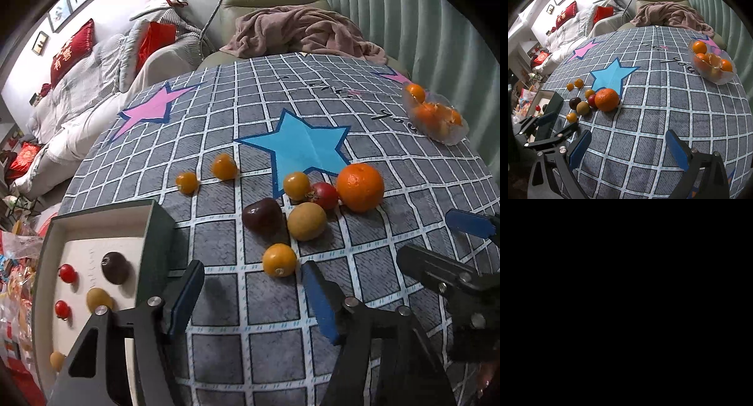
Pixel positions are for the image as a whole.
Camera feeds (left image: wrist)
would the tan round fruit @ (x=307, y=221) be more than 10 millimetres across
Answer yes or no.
Yes.
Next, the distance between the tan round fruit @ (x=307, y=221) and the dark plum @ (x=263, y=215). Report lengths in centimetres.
It comes to 3.0 centimetres.
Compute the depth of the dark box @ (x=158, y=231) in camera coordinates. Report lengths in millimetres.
About 129 millimetres.
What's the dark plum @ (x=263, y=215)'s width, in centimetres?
That'd be about 2.7 centimetres.
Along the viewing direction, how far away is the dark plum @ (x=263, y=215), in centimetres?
Depth: 12.9 centimetres.
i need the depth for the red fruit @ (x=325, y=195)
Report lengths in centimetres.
13.1 centimetres or so.
